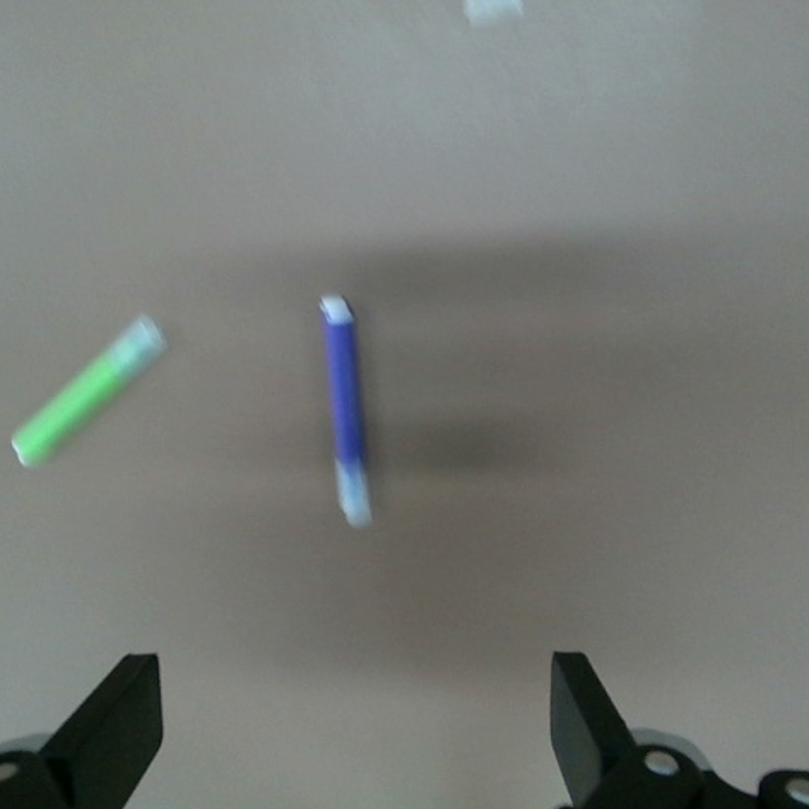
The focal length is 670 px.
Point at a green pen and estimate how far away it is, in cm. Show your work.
Location: (88, 392)
Edges: (73, 376), (102, 408)
Size in the image = sqrt((102 - 73)^2 + (408 - 376)^2) = 43 px
Real size ≈ 2.5 cm
Distance = focal length * real size / size in the image = 670 * 2.5 / 43 = 39.0 cm
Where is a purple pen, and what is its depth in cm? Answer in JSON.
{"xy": [344, 406], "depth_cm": 37.2}
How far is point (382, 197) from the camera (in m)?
0.33
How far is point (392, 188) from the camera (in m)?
0.33
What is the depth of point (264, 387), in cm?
38.1
